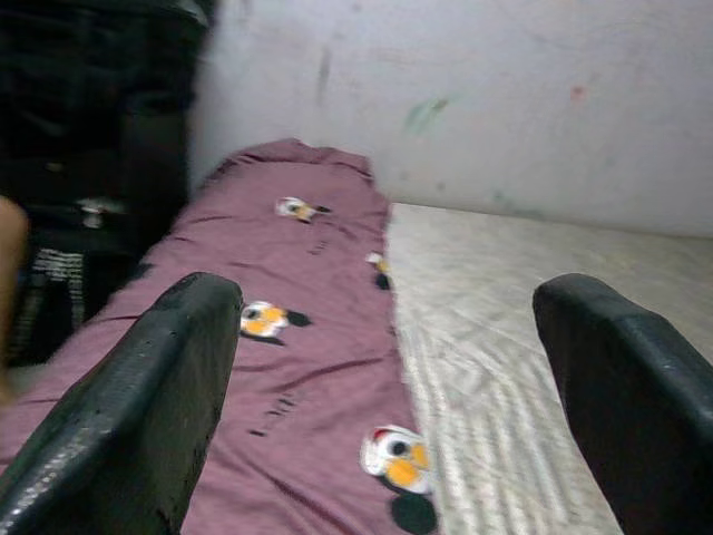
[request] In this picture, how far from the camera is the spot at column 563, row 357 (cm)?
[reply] Around 9.1 centimeters.
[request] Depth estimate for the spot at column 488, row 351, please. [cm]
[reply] Around 74.6 centimeters.
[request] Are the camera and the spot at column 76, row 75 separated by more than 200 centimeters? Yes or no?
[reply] No.
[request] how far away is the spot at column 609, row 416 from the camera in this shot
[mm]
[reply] Around 75 millimeters.
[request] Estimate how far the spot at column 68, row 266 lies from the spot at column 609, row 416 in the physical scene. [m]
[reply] Around 1.163 meters.
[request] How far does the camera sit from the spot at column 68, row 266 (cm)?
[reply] Around 101.7 centimeters.
